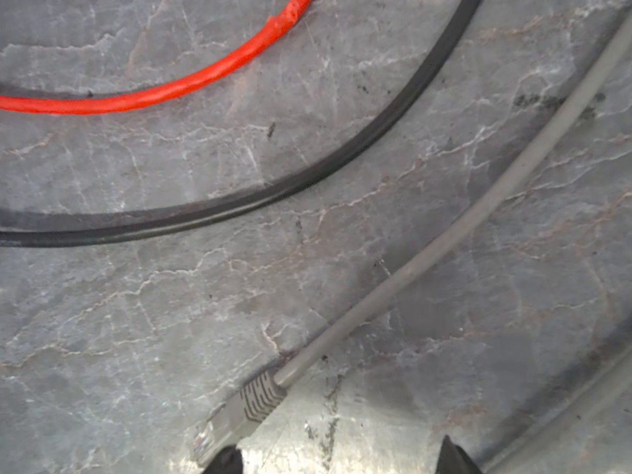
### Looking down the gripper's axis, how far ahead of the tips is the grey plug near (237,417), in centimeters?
4.1 cm.

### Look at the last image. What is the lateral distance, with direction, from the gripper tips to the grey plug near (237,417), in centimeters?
4.0 cm left.

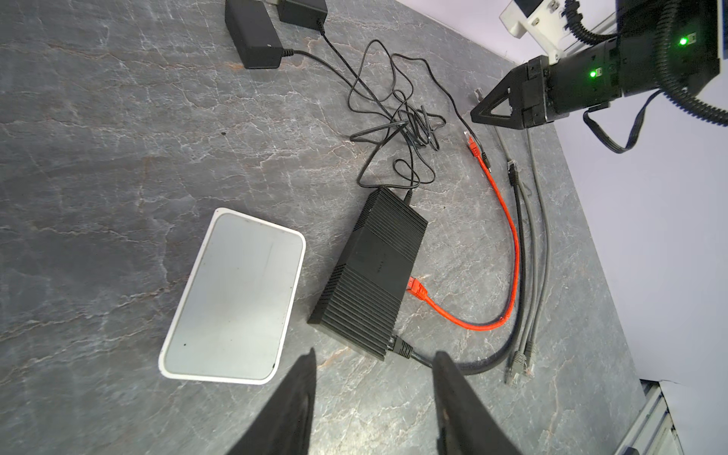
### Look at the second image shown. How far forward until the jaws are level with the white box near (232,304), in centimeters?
7.5 cm.

